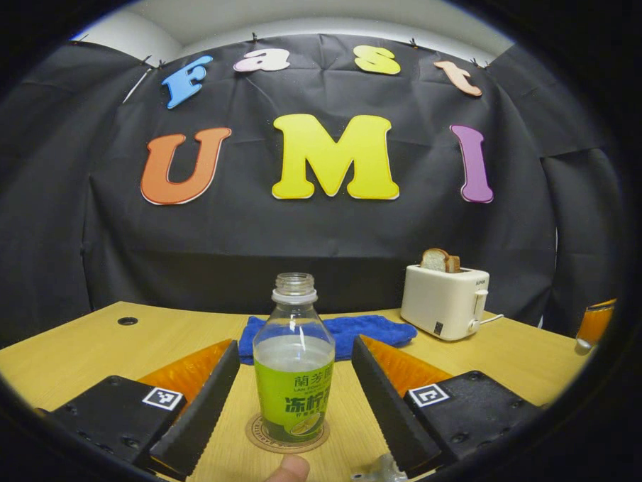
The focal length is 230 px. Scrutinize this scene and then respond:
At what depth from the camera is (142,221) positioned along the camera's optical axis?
1.657ft

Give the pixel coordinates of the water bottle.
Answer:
(294, 358)

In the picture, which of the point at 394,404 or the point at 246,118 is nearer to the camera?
the point at 394,404

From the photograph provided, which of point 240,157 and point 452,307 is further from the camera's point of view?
point 240,157

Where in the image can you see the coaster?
(258, 434)

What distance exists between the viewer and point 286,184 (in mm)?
553

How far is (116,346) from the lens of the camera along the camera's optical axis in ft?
0.754

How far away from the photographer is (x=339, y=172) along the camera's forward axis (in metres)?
0.569

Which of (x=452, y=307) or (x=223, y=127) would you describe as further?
(x=223, y=127)

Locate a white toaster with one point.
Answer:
[447,301]

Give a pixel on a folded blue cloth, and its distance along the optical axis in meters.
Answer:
(364,329), 0.400 meters

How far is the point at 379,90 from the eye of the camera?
23.86 inches

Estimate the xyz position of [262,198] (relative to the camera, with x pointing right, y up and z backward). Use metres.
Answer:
(-0.144, 0.123, -0.548)

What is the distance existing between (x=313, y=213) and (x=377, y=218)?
0.550ft

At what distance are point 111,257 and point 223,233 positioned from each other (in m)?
0.424

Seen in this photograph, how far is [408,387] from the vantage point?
3.20 inches

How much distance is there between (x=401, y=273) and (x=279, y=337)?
53.0cm

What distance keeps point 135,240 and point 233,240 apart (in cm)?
32.0

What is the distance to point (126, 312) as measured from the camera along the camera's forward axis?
385mm

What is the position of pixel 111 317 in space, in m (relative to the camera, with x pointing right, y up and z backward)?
(-0.488, -0.205, -0.331)

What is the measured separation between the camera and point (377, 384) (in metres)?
0.092
